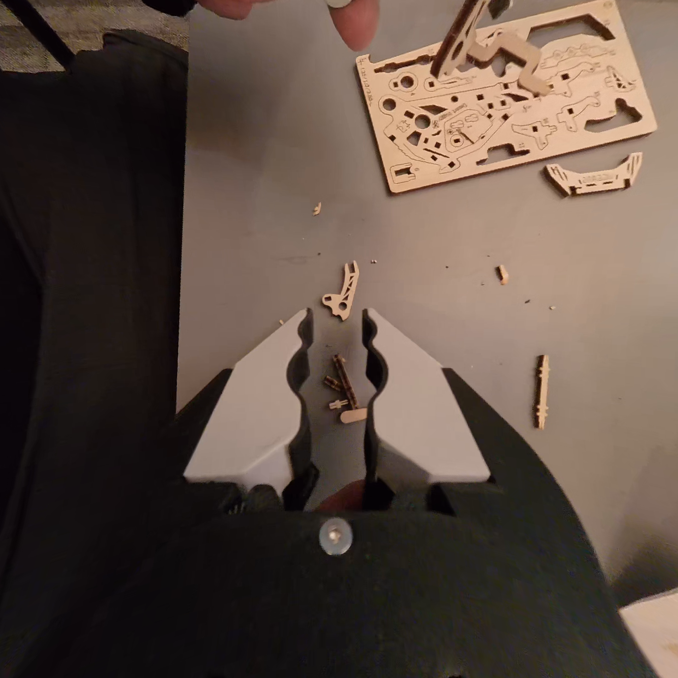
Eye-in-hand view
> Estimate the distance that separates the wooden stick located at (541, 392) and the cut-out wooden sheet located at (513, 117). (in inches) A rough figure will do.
7
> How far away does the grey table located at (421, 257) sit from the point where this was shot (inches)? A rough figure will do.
7
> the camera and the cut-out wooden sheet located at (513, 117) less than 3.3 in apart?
no
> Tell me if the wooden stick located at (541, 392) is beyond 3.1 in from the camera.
yes
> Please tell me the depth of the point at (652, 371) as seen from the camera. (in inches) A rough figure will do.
6
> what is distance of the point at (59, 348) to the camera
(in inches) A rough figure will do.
6
